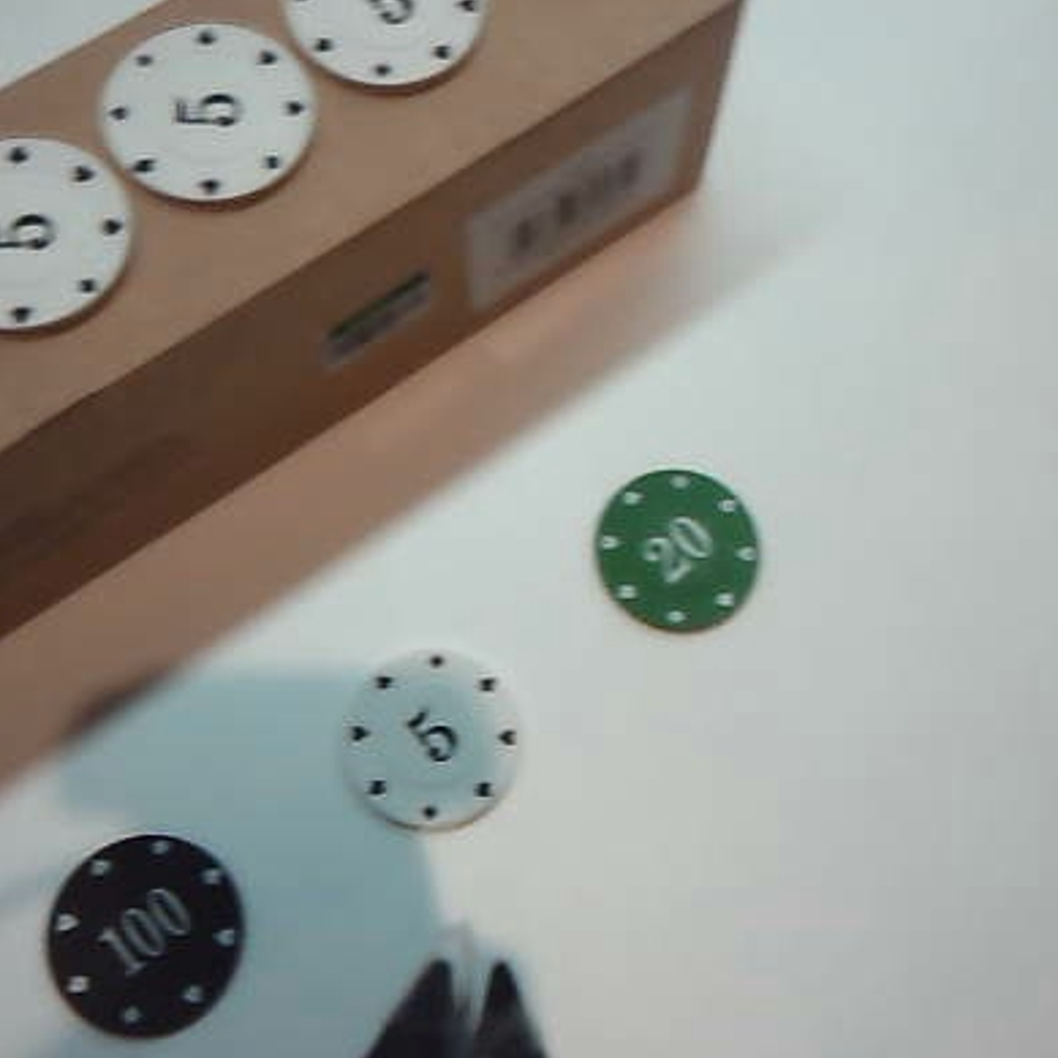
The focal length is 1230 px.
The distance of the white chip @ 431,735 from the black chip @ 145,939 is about 3 inches.
